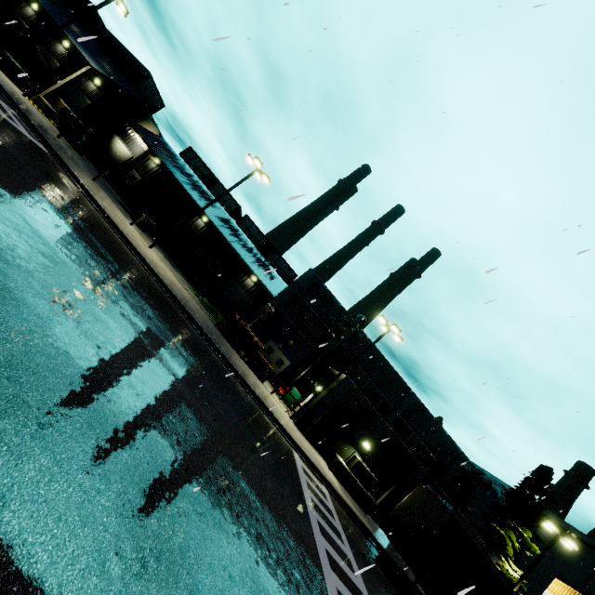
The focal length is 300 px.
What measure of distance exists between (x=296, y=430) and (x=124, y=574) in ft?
55.8

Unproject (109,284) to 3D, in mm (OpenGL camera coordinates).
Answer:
(-5898, 393, -9320)

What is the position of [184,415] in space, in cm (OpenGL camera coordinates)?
(-278, -290, -732)

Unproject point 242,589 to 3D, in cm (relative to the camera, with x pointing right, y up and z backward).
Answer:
(-86, -457, -465)

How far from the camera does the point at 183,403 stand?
7.79 metres

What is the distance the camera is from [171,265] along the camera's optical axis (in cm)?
2642

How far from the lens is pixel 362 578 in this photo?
10.2 m

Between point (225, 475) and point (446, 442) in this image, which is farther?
point (446, 442)

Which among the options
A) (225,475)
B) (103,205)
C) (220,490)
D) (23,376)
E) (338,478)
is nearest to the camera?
(23,376)

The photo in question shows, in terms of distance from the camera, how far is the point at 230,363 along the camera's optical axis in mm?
16172

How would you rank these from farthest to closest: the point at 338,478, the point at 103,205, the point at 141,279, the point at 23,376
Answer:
the point at 338,478 > the point at 103,205 > the point at 141,279 > the point at 23,376

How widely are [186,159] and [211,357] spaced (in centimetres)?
3538

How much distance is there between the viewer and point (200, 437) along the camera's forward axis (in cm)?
720

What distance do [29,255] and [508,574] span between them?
33467 millimetres

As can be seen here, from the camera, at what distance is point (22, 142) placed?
12633 mm

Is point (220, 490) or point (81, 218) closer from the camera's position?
point (220, 490)

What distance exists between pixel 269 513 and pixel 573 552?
48.5 meters

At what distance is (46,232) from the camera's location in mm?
8016

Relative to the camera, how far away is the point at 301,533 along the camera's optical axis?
8.42 metres

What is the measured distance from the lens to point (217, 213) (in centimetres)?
3400

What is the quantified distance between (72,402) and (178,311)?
37.9 ft

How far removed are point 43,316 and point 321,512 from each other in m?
11.7

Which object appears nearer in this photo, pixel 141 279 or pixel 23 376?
pixel 23 376
